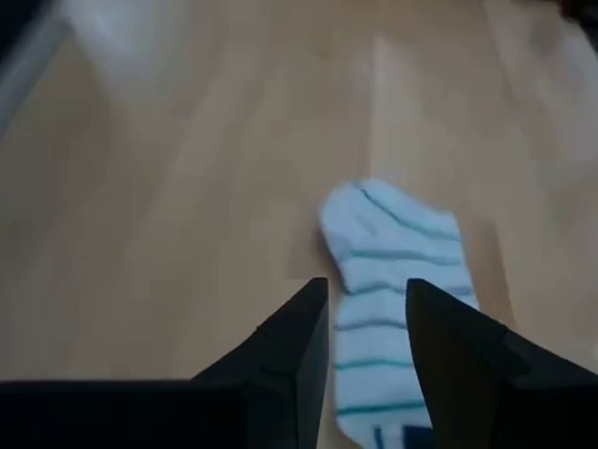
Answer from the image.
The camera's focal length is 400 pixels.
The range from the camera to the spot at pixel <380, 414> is 17 cm.
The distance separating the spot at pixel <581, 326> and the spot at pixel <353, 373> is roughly 13 cm.
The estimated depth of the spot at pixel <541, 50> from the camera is 40 cm.
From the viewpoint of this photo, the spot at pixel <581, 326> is 21 cm away.
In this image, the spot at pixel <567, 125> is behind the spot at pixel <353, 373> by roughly 14 cm.
